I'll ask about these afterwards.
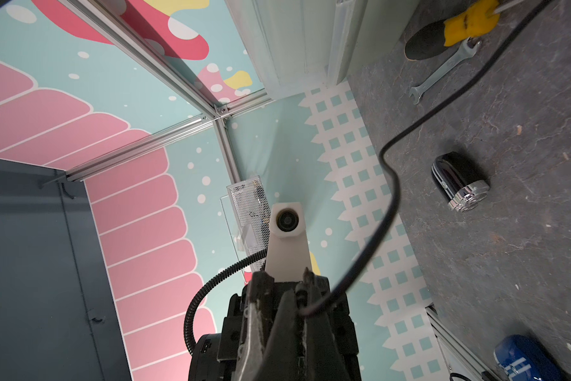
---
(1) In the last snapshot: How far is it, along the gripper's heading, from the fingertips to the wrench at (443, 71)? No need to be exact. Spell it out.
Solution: twenty-three centimetres
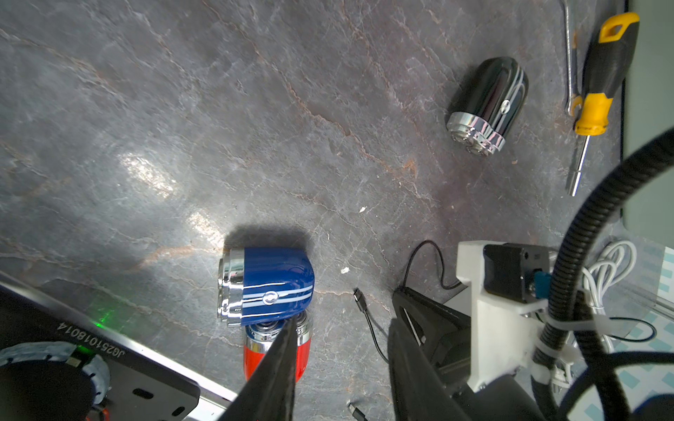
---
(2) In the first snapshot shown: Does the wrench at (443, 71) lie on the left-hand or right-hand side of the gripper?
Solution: right
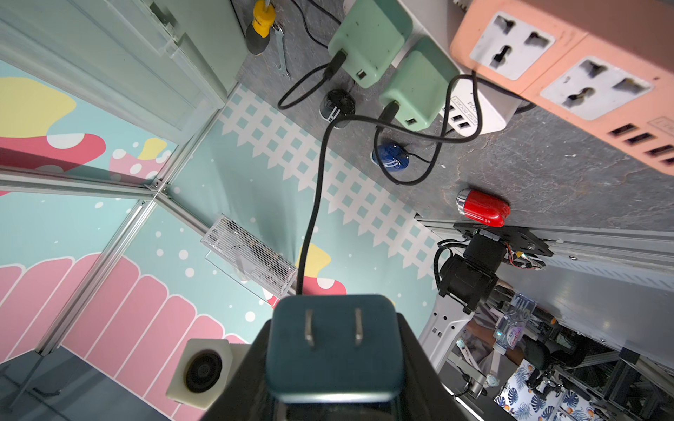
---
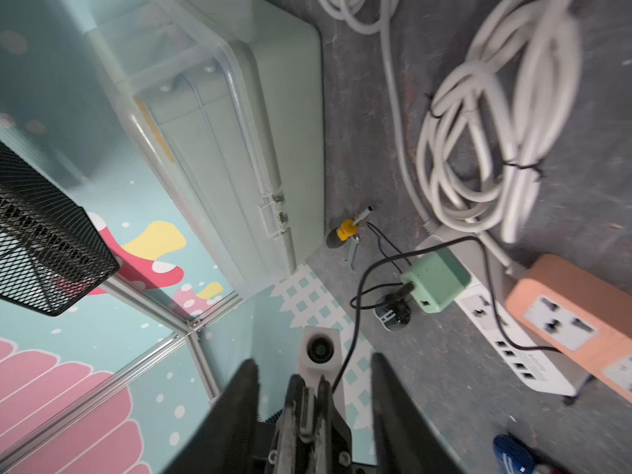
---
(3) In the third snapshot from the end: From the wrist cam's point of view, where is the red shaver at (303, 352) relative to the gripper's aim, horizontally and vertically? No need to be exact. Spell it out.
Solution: left: three centimetres, then down: eleven centimetres
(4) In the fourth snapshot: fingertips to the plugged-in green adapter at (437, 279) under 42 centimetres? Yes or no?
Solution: yes
